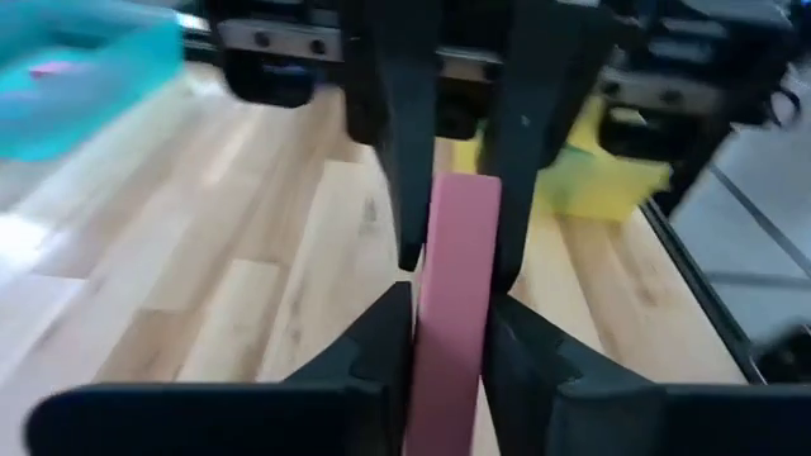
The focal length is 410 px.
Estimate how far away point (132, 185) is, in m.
0.35
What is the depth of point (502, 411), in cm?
8.4
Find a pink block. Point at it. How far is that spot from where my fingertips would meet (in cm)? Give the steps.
Where the fingertips would meet: at (446, 303), depth ≈ 11.0 cm
Pink block: at (463, 221), depth ≈ 8.7 cm
Forward = object depth - fingertip depth = 8.7 - 11.0 = -2.3 cm
Right of the fingertips ≈ 0.1 cm
Down from the fingertips ≈ -2.1 cm
Distance = √(forward² + right² + down²) = √((-2.3)² + 0.1² + (-2.1)²) = 3.1 cm
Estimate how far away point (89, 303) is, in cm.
26.0
